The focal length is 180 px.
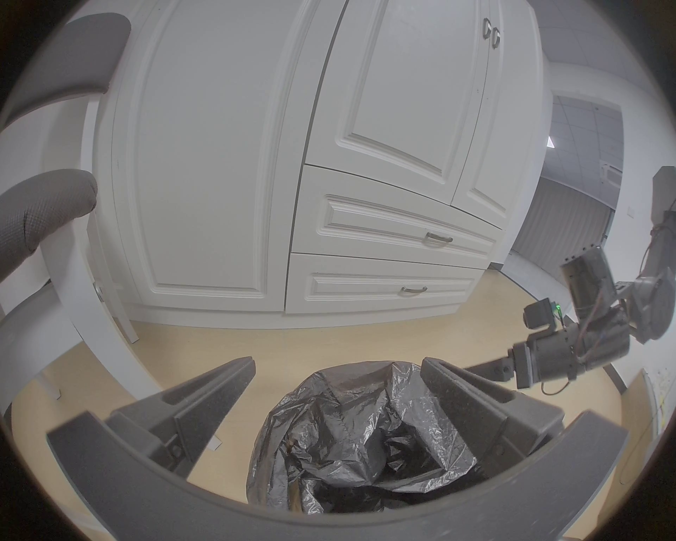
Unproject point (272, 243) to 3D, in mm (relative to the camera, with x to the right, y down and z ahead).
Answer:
(-135, -58, 364)

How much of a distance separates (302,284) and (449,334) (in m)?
0.628

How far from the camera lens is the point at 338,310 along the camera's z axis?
523 millimetres

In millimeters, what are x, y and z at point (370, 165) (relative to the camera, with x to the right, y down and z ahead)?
(66, -212, 331)

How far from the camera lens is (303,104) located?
23.9 centimetres

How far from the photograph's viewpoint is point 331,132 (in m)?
0.279

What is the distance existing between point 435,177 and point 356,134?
8.78 inches

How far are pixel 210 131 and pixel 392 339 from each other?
0.714 metres

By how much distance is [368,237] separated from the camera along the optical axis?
0.420 meters

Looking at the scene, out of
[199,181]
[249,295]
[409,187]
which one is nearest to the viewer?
[199,181]

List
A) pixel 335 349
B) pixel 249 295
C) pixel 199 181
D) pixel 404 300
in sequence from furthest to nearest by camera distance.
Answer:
pixel 404 300 → pixel 335 349 → pixel 249 295 → pixel 199 181

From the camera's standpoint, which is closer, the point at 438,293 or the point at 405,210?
the point at 405,210

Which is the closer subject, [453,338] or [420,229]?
[420,229]

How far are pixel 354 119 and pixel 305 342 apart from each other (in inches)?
21.64

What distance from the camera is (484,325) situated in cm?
74.9

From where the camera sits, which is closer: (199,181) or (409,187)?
(199,181)

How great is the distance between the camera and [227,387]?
6.4cm

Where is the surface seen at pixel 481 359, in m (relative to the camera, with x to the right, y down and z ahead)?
(0.566, 0.348, 0.554)

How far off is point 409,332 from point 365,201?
49.6cm

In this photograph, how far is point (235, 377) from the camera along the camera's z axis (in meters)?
0.071

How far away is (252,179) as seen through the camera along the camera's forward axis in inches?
11.32

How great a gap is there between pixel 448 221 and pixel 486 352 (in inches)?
23.10

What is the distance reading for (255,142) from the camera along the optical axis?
25.4 centimetres
